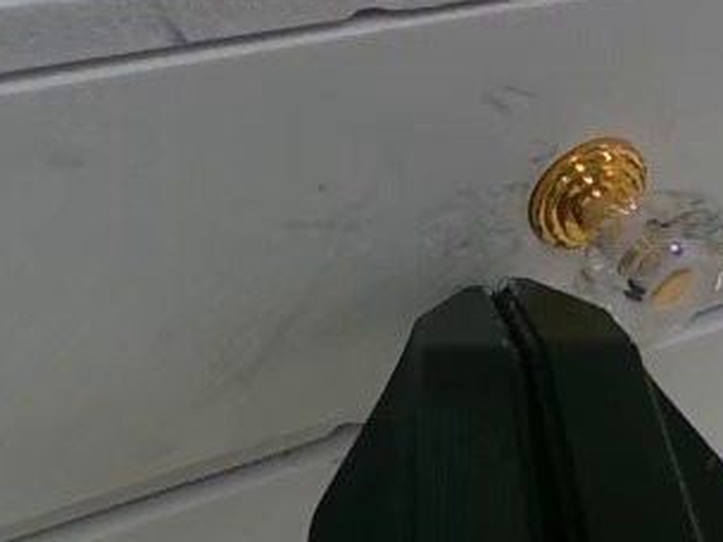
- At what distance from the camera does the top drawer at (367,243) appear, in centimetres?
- 8.7 cm
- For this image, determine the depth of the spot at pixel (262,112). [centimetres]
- 7.3 cm
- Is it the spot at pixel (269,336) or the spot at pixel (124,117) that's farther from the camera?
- the spot at pixel (269,336)
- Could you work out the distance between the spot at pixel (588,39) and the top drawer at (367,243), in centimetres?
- 2.7 cm
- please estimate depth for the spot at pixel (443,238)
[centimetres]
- 9.0 cm
